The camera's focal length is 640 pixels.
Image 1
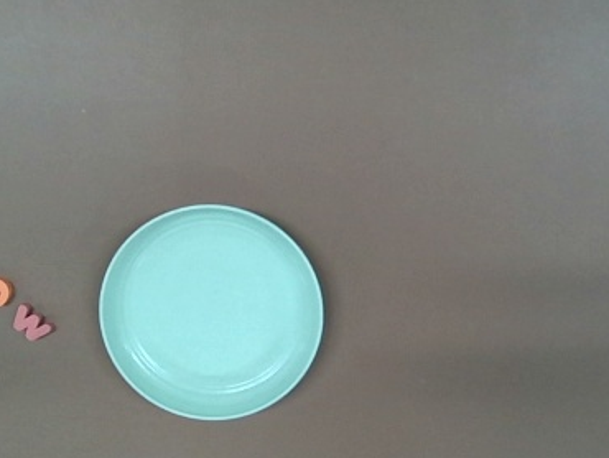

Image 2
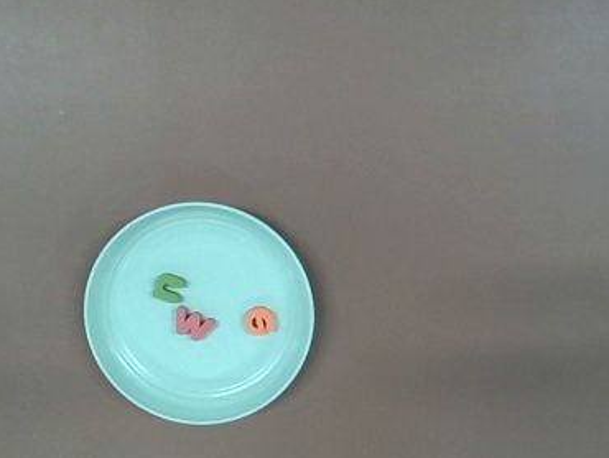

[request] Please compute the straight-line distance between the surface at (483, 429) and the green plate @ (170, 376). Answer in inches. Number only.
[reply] 11.5
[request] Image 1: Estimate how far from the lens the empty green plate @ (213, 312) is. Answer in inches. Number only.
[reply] 22.8
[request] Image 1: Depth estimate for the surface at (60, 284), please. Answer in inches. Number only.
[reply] 22.8
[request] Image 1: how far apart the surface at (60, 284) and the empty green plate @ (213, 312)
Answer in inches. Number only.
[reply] 5.7
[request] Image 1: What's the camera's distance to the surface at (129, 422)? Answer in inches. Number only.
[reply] 23.7
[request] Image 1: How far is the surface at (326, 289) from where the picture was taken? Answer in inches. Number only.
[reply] 22.9
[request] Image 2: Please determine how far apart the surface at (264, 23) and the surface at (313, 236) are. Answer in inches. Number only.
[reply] 7.2
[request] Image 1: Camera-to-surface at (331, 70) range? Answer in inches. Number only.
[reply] 21.7
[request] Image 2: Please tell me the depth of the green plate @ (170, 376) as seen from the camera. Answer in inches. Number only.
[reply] 22.4
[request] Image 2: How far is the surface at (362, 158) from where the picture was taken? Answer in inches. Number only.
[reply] 21.7
